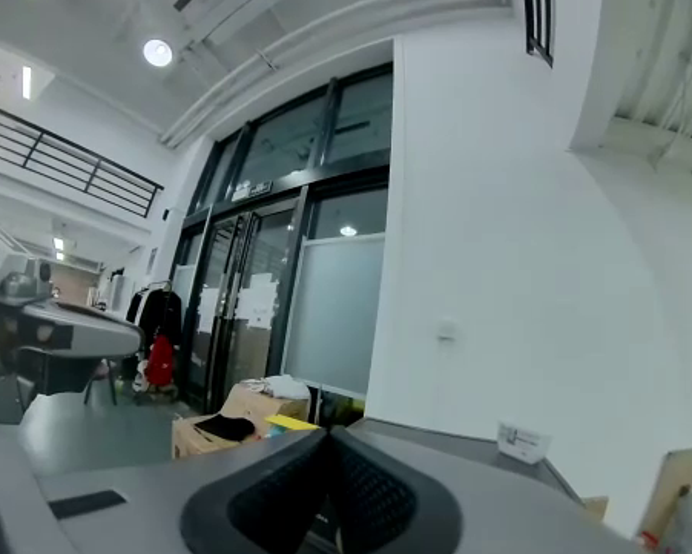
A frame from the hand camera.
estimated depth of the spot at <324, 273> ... 1.94 m
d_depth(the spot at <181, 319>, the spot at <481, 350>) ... 1.64 m
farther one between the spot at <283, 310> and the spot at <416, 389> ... the spot at <283, 310>
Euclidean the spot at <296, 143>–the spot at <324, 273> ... 1.98 m
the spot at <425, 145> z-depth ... 1.48 m
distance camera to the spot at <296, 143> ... 2.83 m
